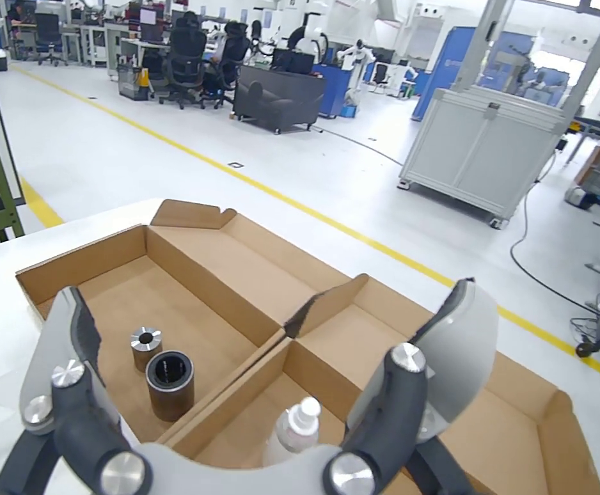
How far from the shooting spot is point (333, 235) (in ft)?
6.273

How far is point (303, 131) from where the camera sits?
3798 millimetres

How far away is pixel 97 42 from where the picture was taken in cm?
468.1

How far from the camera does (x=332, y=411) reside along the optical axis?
0.383m

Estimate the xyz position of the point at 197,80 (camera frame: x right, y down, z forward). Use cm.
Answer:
(-133.1, -217.0, 389.1)

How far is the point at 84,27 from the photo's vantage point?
4.401 m

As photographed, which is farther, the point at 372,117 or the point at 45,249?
the point at 372,117

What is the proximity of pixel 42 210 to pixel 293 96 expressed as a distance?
265.4 centimetres

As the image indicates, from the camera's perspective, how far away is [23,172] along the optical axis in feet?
5.925

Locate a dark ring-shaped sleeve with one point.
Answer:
(170, 384)

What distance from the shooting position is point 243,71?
347.0 centimetres

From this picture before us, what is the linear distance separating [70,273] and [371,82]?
264.81 inches

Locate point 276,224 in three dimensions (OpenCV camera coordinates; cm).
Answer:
(-15.7, -14.1, 187.8)

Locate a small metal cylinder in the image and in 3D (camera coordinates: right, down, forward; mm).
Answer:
[147,345], at (-189, 119, 348)

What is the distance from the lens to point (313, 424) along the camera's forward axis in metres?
0.254

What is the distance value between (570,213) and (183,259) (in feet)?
12.793

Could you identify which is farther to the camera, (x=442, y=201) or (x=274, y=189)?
(x=442, y=201)

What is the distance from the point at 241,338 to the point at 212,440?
14.6 centimetres

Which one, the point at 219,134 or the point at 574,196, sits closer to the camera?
the point at 219,134
